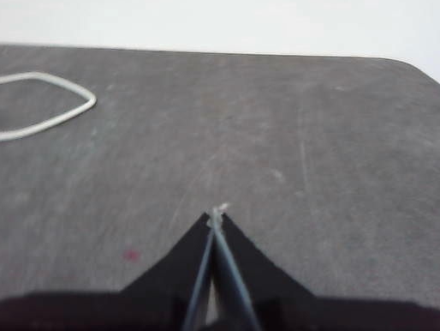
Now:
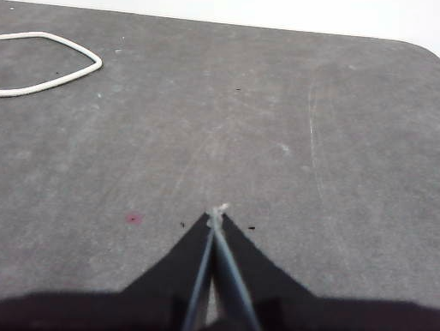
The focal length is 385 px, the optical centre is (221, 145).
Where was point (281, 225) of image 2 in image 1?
[277, 253]
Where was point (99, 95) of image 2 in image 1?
[94, 133]
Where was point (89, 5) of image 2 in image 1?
[81, 43]
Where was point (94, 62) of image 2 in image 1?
[88, 100]
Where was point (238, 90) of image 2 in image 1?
[229, 118]
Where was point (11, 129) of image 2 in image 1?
[9, 173]
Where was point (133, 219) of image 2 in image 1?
[131, 256]
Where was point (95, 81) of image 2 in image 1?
[89, 118]
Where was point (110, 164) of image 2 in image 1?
[106, 201]
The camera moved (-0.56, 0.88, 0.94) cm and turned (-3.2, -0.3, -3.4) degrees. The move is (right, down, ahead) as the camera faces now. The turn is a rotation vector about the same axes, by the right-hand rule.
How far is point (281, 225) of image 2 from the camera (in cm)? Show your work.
Match in image 1: (277, 253)
Lens distortion: small
Without the rotation = (277, 253) rotated by (3.2, 0.3, 3.4) degrees = (272, 233)
Disparity in x = 272 - 281 = -9 px, too small to triangulate
Depth ≈ 30.2 cm
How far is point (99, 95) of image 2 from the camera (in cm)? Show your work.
Match in image 1: (94, 133)
Lens distortion: small
Without the rotation = (94, 133) rotated by (3.2, 0.3, 3.4) degrees = (97, 104)
Disparity in y = 104 - 95 = 9 px, too small to triangulate
Depth ≈ 44.1 cm
